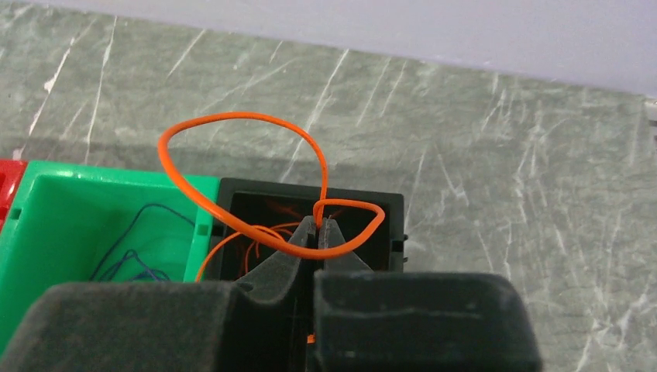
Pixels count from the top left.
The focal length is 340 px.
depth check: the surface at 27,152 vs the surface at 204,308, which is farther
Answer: the surface at 27,152
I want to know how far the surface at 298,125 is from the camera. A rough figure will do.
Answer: 322 millimeters
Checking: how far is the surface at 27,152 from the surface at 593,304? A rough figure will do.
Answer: 512 millimeters
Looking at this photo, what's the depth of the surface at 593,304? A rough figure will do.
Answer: 288 millimeters
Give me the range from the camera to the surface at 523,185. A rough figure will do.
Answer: 319 millimeters
